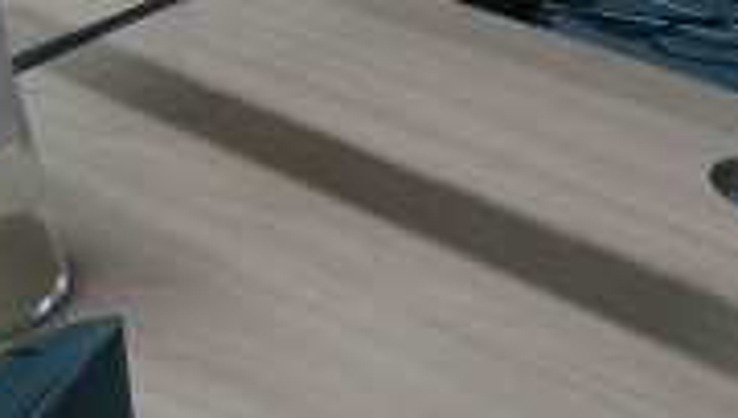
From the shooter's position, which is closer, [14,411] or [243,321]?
[14,411]

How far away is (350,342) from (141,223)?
11.8 cm

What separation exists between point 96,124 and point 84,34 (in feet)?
0.32

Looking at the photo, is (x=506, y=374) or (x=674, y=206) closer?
(x=506, y=374)

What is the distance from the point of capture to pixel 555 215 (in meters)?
0.40

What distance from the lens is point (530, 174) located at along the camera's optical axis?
42.8cm

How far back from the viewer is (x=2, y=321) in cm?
32.7

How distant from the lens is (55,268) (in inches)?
13.15

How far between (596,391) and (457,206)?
4.77 inches

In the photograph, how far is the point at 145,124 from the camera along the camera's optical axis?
460 mm

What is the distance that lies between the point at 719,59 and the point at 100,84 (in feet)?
5.39

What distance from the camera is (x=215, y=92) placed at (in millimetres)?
489

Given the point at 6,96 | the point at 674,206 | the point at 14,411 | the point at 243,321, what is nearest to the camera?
the point at 14,411

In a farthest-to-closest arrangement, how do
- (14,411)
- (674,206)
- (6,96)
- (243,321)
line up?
(674,206), (243,321), (6,96), (14,411)

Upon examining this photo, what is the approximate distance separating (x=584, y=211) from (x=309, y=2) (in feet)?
0.86

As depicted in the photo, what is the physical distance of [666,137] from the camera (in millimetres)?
458

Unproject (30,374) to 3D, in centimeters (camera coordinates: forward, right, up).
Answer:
(8.1, -3.0, -1.5)

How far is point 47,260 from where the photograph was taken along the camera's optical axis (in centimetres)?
32.9

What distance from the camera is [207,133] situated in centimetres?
45.3

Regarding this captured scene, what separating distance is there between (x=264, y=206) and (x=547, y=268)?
0.421 feet

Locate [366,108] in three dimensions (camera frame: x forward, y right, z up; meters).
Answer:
(0.476, 0.000, 0.052)

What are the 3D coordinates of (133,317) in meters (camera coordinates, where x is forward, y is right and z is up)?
(0.344, -0.089, -0.042)
